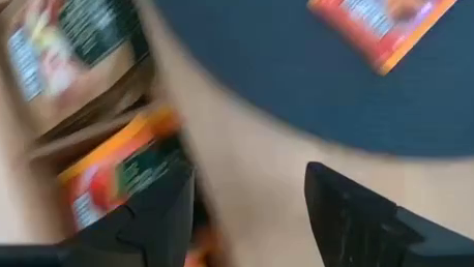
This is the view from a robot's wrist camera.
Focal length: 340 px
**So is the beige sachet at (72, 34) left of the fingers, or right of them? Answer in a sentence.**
The answer is left.

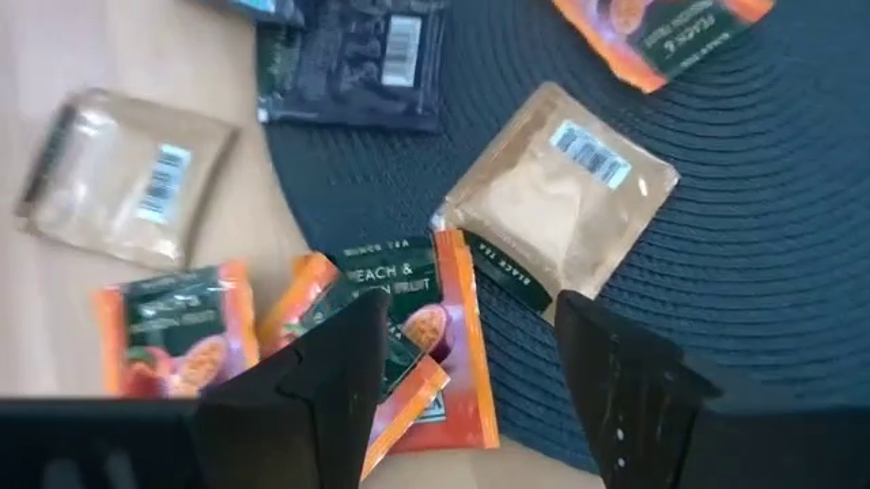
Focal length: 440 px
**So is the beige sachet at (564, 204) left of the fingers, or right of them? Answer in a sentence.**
The answer is right.

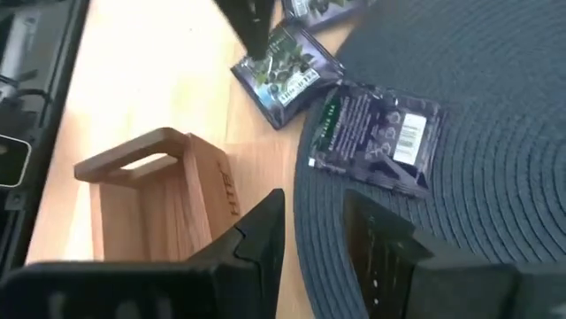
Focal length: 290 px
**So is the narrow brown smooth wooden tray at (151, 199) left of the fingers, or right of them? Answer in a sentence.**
The answer is left.

